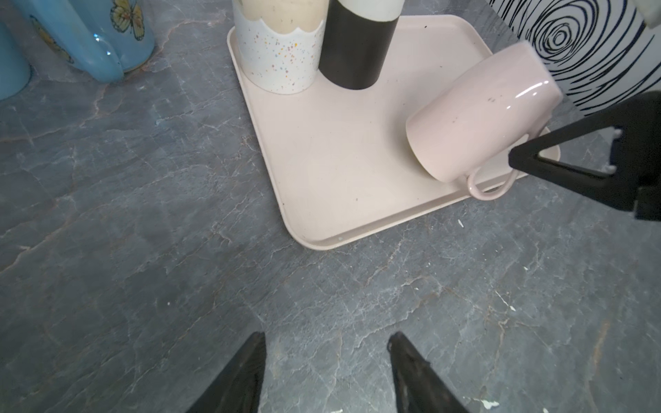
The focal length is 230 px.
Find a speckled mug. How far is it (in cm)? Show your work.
Location: (279, 59)
Edge pixels: (238, 47), (321, 47)
Size in pixels = 321 − 238 = 83 px
Actual size ≈ 8.1 cm
Depth = focal length × actual size ÷ size in pixels = 230 × 8.1 ÷ 83 = 22.4 cm
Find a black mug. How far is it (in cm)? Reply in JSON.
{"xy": [361, 22], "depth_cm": 22.4}
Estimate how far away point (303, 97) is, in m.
0.264
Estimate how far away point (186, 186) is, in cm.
20.5
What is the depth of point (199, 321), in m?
0.172
